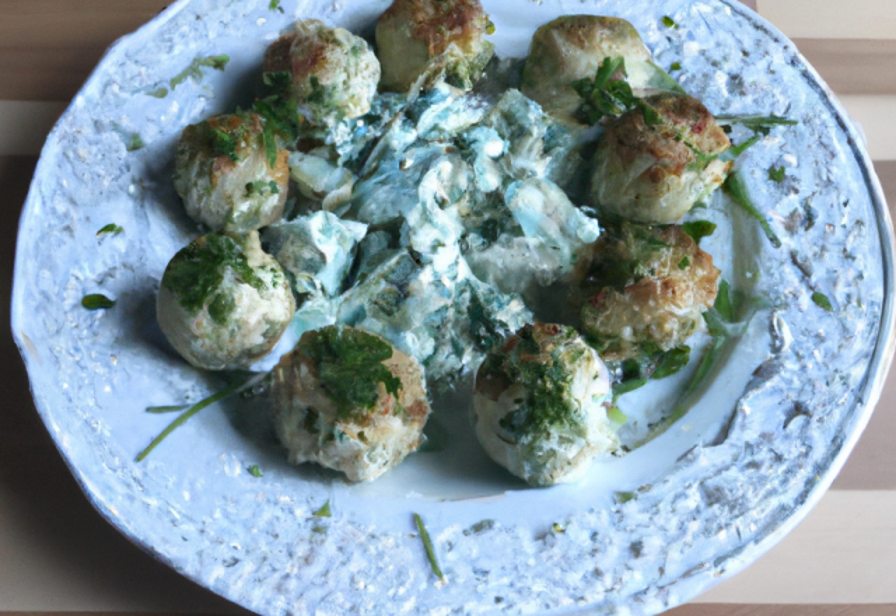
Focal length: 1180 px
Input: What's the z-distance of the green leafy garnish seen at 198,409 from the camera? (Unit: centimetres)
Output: Around 33.3 cm.
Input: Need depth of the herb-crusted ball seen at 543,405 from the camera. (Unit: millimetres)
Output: Around 326 mm.
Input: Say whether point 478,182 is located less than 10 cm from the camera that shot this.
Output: Nope.
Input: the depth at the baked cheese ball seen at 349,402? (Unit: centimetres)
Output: Around 31.8 cm.
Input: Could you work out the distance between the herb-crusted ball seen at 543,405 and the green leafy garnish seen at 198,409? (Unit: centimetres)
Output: Around 9.7 cm.
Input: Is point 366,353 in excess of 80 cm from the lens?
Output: Nope.
